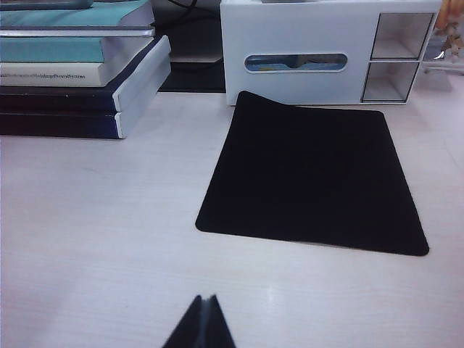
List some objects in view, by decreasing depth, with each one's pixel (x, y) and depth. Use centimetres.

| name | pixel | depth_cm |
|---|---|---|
| black cable | [180, 21] | 55.2 |
| book | [135, 12] | 44.4 |
| book | [139, 86] | 41.9 |
| white desk organizer | [320, 51] | 38.3 |
| book | [67, 75] | 37.8 |
| book | [114, 96] | 36.4 |
| black mouse pad | [325, 176] | 31.4 |

